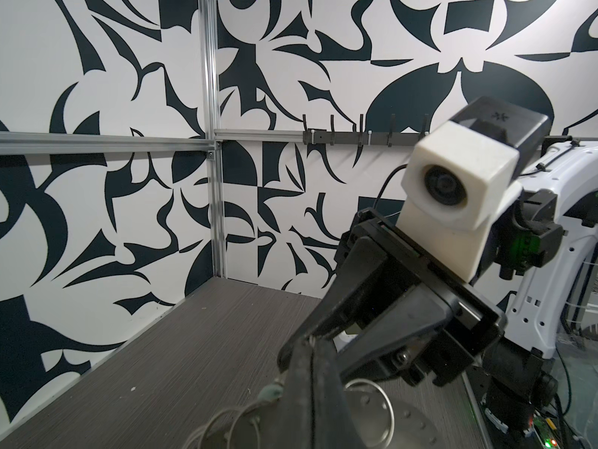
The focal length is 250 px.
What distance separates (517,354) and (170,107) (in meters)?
0.86

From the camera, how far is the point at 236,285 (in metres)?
0.83

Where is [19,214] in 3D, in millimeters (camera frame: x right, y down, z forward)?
(-448, -15, 423)

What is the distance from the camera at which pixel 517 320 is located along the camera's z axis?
1.224ft

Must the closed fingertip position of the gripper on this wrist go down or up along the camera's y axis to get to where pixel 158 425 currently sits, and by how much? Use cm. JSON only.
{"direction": "down", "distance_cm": 25.3}

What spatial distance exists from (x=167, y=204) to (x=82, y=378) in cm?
38.1

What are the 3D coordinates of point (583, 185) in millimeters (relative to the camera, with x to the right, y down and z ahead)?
(366, -47, 304)

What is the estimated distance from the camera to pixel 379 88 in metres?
0.64

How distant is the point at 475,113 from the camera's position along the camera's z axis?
0.322 feet

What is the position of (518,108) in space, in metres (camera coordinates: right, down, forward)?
(0.088, -0.044, 0.095)

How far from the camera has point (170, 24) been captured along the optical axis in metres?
0.62

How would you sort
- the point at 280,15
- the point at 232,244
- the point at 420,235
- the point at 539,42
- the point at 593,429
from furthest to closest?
1. the point at 232,244
2. the point at 280,15
3. the point at 539,42
4. the point at 593,429
5. the point at 420,235

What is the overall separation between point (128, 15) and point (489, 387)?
0.96m

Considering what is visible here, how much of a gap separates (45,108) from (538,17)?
3.204 feet

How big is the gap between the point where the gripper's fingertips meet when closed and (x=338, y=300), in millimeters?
43

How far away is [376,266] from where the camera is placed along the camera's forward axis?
143 mm

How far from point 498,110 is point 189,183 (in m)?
0.78

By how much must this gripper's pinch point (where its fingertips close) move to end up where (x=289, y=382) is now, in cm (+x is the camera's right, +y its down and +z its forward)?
(-0.6, -0.5, -2.3)

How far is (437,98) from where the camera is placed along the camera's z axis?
60.0 centimetres

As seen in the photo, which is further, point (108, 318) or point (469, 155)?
point (108, 318)

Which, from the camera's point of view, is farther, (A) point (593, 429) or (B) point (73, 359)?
(B) point (73, 359)

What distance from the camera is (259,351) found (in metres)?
0.57

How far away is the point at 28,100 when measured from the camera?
40.7cm

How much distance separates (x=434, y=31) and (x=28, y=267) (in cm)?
93.0

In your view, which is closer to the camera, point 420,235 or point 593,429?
point 420,235

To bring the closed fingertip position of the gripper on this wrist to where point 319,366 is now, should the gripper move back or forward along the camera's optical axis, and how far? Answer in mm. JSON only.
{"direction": "back", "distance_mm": 17}

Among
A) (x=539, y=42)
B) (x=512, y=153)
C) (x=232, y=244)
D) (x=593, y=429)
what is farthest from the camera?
(x=232, y=244)
